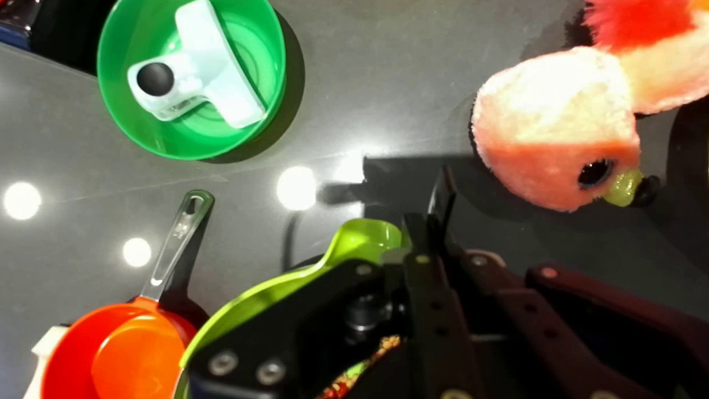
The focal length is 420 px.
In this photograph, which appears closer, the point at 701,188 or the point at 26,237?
the point at 701,188

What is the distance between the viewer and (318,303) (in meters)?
0.10

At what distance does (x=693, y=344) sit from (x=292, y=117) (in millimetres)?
255

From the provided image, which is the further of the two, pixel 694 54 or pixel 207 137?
pixel 207 137

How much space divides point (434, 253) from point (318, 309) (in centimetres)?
4.8

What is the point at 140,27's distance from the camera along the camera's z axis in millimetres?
279

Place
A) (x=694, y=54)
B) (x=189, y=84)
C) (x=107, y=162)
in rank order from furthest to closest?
1. (x=107, y=162)
2. (x=189, y=84)
3. (x=694, y=54)

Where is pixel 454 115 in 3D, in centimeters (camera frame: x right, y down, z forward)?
(6.8, -5.7, 28.6)

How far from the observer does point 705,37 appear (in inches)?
8.18

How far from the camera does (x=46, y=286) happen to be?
329mm

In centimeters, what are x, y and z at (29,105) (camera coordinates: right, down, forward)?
(-25.1, -7.3, 32.6)

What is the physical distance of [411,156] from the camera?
29.1 centimetres

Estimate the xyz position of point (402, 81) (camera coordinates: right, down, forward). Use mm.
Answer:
(33, -81, 290)

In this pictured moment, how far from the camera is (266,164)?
0.30 meters

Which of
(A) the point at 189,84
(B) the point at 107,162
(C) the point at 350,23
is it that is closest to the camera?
(A) the point at 189,84

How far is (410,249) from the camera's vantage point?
144 millimetres

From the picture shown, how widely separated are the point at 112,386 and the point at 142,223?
0.12 metres

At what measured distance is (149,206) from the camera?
0.32m

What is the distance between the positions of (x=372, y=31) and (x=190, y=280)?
22.4 centimetres

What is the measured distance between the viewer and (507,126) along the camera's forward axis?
223 millimetres

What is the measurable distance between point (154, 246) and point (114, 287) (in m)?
0.05

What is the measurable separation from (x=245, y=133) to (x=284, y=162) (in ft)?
0.11
